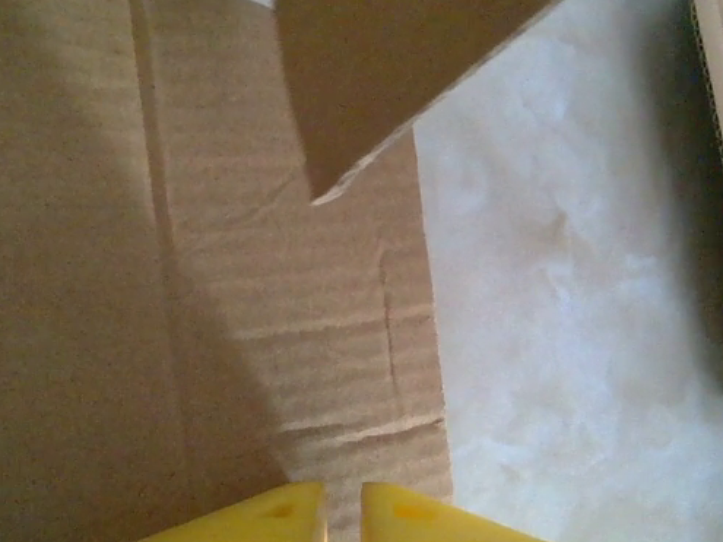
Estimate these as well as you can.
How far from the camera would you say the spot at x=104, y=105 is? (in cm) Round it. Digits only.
9
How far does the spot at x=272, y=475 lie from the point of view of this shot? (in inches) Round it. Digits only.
4
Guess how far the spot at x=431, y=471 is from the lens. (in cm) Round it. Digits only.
11
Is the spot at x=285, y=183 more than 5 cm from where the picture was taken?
Yes
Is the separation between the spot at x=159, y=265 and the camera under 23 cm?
Yes
